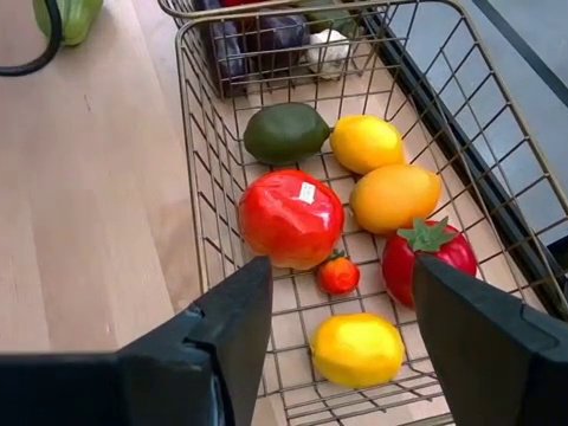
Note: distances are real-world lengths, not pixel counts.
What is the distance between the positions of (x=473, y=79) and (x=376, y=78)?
4.810 feet

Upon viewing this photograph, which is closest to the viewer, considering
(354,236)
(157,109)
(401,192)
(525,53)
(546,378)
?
(546,378)

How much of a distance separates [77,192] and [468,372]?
14.28 inches

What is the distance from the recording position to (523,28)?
5.759ft

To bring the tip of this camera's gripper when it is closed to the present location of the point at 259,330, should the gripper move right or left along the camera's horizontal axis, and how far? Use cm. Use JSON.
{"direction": "left", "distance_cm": 2.1}

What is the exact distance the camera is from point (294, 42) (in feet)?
1.271

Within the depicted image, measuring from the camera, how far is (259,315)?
90 mm

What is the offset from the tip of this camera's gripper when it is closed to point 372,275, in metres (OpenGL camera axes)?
(0.061, -0.035, -0.222)

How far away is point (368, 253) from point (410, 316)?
0.205 ft

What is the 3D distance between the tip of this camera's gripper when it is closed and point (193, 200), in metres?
0.141

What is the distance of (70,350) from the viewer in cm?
30.1

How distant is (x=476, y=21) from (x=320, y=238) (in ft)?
6.415

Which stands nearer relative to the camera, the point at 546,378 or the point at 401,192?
the point at 546,378

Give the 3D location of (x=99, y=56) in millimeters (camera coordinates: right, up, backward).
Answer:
(-199, 171, -425)

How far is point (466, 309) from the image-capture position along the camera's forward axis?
0.243 ft

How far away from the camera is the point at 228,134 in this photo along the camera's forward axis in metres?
0.387

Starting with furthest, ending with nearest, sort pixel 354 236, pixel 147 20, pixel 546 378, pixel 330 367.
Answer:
pixel 147 20
pixel 354 236
pixel 330 367
pixel 546 378

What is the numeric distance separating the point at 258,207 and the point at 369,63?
0.249m

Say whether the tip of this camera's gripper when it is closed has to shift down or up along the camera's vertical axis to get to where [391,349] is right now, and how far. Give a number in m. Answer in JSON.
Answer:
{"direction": "down", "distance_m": 0.077}

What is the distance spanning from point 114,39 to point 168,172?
188 millimetres

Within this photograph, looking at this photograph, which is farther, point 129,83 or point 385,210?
point 129,83

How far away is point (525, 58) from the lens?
167.8cm

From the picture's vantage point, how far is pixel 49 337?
0.304 m

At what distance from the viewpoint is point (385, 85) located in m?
0.419

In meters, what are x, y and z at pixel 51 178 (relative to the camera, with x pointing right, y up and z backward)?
(-0.213, 0.032, -0.362)

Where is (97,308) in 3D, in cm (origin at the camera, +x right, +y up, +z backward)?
(-14.9, -7.6, -31.4)

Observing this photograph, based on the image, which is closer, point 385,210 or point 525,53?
point 385,210
